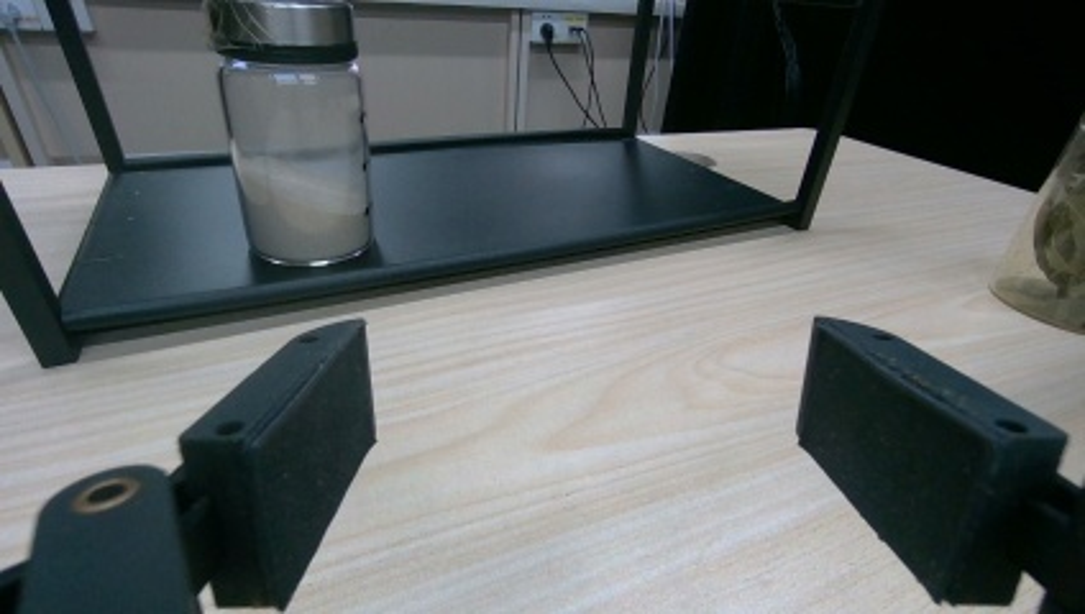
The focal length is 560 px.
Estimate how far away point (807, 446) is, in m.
0.101
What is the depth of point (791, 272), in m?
0.304
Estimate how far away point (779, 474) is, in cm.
17.5
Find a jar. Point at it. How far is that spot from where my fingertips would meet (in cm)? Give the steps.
Where the fingertips would meet: at (589, 344), depth ≈ 11.4 cm
Jar: at (285, 44), depth ≈ 20.8 cm
Forward = object depth − fingertip depth = 20.8 − 11.4 = 9.4 cm
Right of the fingertips ≈ -10.6 cm
Down from the fingertips ≈ -10.7 cm
Straight-line distance = √(forward² + right² + down²) = √(9.4² + (-10.6)² + (-10.7)²) = 17.8 cm
